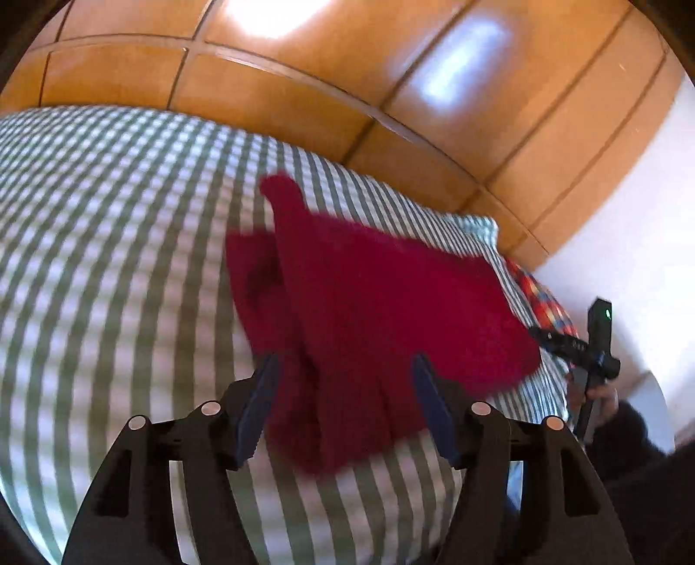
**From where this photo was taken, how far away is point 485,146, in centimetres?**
Roughly 55.9 centimetres.

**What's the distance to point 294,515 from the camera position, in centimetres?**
11.7 centimetres.

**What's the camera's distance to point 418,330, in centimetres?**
The depth is 28.5 centimetres.

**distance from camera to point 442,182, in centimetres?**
I'd say 63.7 centimetres.

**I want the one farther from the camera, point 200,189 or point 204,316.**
Point 200,189 sits farther back.

